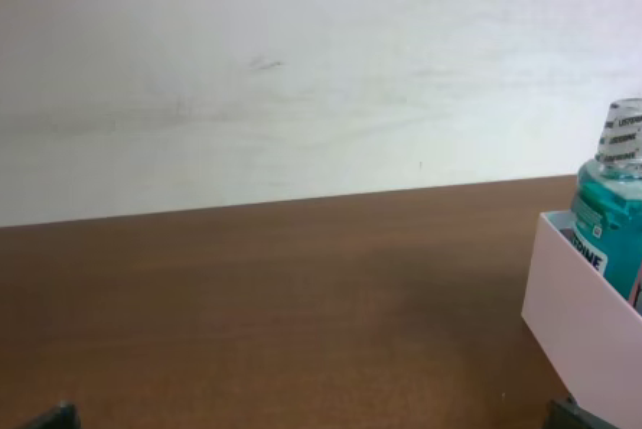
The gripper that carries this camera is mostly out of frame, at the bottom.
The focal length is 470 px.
What side-to-side motion aligns the claw with the teal bottle in centimetres? Reply in plain English.
Close to 16.7 cm to the right.
How far must the jaws travel forward to reach the level of the teal bottle in centimetres? Reply in plain English.
Around 17.2 cm forward.
